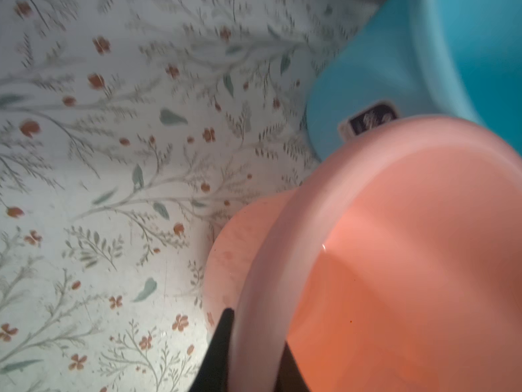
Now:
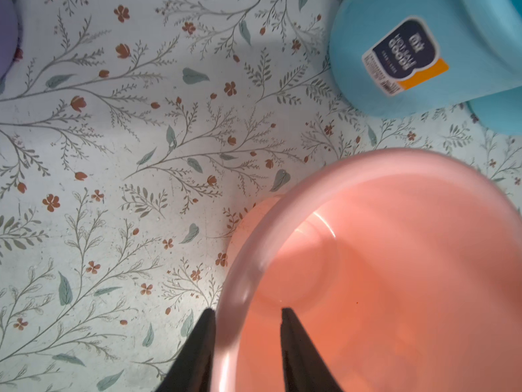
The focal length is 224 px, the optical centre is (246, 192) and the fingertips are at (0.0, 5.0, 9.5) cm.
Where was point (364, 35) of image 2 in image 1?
[340, 106]
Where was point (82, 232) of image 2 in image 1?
[1, 284]
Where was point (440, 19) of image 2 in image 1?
[409, 104]
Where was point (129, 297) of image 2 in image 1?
[51, 375]
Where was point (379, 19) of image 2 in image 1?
[355, 95]
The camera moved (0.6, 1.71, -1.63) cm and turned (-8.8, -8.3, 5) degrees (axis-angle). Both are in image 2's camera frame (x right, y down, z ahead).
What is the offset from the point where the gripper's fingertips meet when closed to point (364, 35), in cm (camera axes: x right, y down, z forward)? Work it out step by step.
Match in image 1: (340, 106)
Lens distortion: small
Corrected for the turn = (340, 106) rotated by (8.8, 8.3, -5) degrees = (380, 44)
Disparity in x = 380 − 364 = 16 px
Pixels from centre = 380 − 246 = 134 px
Depth = (focal length × move right − pixels from centre × move ahead) / disparity = (224 × 0.6 − 134 × (-1.63)) / 16 = (134.4 − (-218.42)) / 16 = 352.82 / 16 = 22.1 cm
Right of the camera ≈ 11.7 cm
Down from the camera ≈ -14.6 cm
Offset = (right, down, depth) − fingertips = (11.7, -14.6, 22.1) − (0.0, 5.0, 9.5) = (11.7, -19.6, 12.6) cm
Between the fingers? no
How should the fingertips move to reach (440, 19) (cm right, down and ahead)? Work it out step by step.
Match in image 1: (409, 104)
Lens distortion: small
Corrected for the turn = (409, 104) rotated by (8.8, 8.3, -5) degrees = (471, 26)
Disparity in x = 471 − 440 = 31 px
Pixels from centre = 471 − 246 = 225 px
Depth = (focal length × move right − pixels from centre × move ahead) / disparity = (224 × 0.6 − 225 × (-1.63)) / 31 = (134.4 − (-366.75)) / 31 = 501.15 / 31 = 16.2 cm
Right of the camera ≈ 14.1 cm
Down from the camera ≈ -11.8 cm
Offset = (right, down, depth) − fingertips = (14.1, -11.8, 16.2) − (0.0, 5.0, 9.5) = (14.1, -16.8, 6.7) cm
Between the fingers? no
